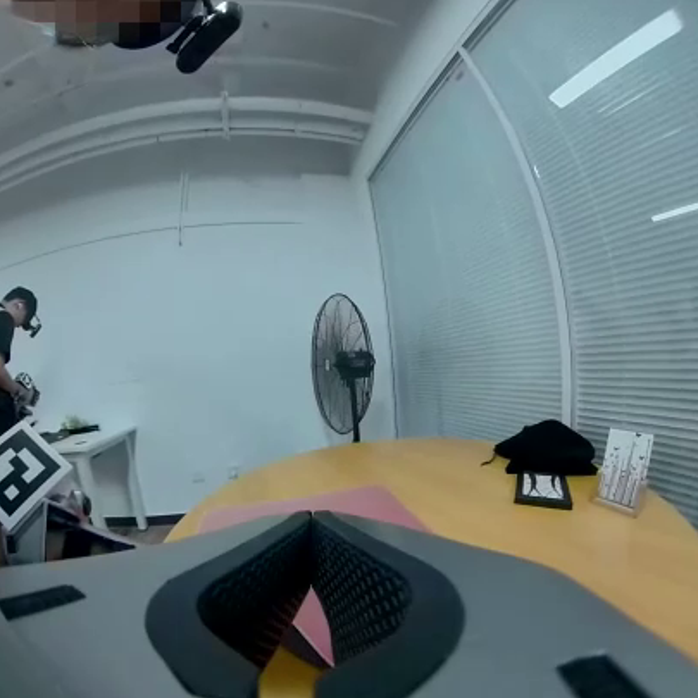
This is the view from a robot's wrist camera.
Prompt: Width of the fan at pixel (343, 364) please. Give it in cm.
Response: 33.5 centimetres

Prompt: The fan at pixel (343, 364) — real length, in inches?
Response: 30.3 inches

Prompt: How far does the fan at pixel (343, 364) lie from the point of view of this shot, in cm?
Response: 138.5 centimetres

